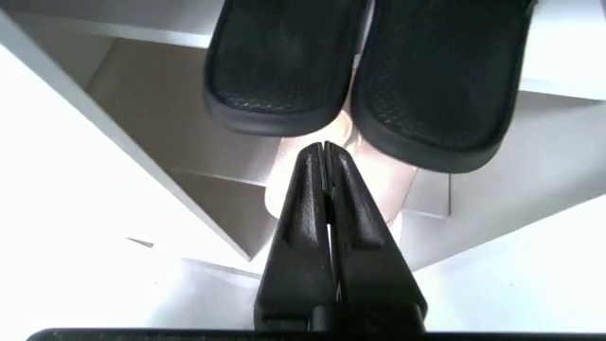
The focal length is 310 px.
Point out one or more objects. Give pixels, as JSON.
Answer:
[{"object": "black slippers", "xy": [284, 66]}]

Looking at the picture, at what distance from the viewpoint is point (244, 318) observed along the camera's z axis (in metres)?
0.705
